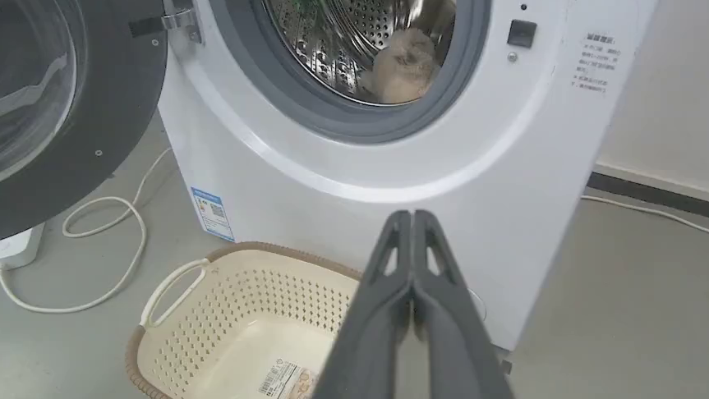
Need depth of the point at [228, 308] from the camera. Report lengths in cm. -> roughly 65 cm
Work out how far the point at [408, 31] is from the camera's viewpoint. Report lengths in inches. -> roughly 23 in
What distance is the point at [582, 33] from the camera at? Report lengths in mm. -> roughly 307 mm
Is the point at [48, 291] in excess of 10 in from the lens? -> yep
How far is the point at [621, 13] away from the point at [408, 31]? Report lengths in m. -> roughly 0.34 m
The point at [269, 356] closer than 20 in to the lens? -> nope
